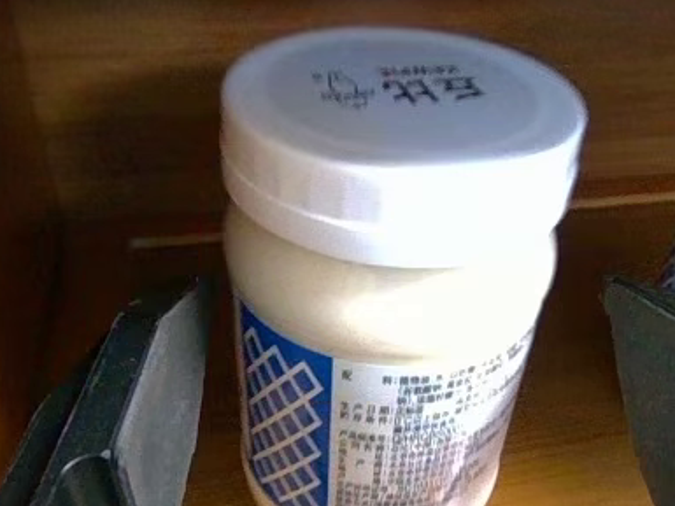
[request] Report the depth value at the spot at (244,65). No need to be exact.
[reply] ~116 millimeters
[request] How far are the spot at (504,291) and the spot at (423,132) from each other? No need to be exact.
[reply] ~27 millimeters
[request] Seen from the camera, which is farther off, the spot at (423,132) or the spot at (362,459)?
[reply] the spot at (362,459)
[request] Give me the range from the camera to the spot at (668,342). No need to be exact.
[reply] ~90 millimeters
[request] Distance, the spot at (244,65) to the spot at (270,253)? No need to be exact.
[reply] ~34 millimeters
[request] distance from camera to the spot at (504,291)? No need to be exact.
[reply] ~103 millimeters
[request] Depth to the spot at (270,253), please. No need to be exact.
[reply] ~103 millimeters
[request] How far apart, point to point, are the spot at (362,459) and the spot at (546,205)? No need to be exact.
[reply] ~54 millimeters
